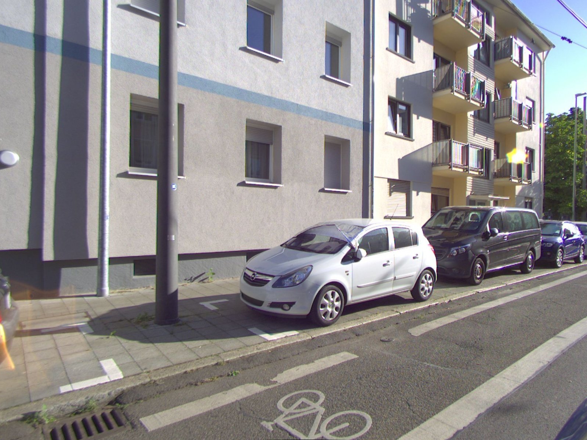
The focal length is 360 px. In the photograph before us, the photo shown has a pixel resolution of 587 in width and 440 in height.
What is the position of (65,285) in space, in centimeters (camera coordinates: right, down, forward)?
(-397, 110, 651)

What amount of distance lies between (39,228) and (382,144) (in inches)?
377

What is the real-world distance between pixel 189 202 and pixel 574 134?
31.0 metres

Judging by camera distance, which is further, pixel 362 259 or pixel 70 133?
pixel 70 133

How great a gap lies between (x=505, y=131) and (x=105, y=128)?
19626mm

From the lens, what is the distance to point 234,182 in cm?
840

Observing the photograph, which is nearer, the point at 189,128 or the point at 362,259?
the point at 362,259

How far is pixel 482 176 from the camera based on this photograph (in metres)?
16.4

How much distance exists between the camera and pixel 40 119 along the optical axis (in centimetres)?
620

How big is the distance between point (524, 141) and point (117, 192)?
20.6 m

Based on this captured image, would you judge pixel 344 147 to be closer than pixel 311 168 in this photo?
No

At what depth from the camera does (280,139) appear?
30.4ft

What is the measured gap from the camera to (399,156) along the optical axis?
12504mm

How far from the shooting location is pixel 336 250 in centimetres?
552

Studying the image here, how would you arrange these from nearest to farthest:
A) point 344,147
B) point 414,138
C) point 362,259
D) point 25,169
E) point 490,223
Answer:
point 362,259, point 25,169, point 490,223, point 344,147, point 414,138

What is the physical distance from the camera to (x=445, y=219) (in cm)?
954

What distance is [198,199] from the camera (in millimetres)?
7851

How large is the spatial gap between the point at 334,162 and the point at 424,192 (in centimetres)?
465

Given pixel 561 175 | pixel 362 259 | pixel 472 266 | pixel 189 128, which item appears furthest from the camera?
pixel 561 175

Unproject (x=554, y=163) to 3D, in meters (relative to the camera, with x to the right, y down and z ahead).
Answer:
(19.85, -4.13, 26.87)

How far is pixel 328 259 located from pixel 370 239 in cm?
146

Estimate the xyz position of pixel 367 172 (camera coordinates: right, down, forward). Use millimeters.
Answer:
(2297, -1405, 11206)

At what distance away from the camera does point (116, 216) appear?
22.6 ft
